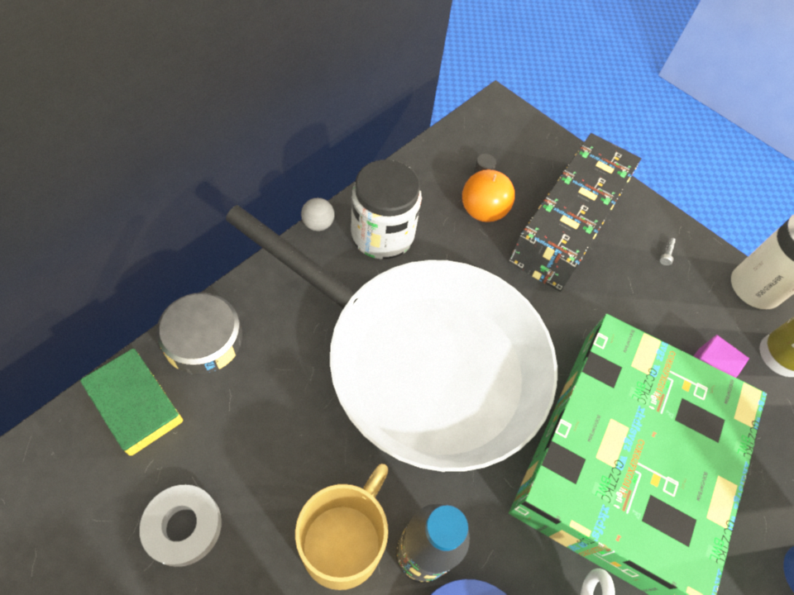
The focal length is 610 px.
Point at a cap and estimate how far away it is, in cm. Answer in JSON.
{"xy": [485, 163], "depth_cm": 80.6}
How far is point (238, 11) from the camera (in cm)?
62.4
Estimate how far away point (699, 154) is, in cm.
188.6
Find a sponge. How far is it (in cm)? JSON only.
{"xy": [131, 402], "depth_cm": 61.2}
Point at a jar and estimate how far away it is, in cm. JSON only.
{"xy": [385, 208], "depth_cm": 66.3}
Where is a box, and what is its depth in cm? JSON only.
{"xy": [643, 462], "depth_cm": 58.6}
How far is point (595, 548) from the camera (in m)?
0.561
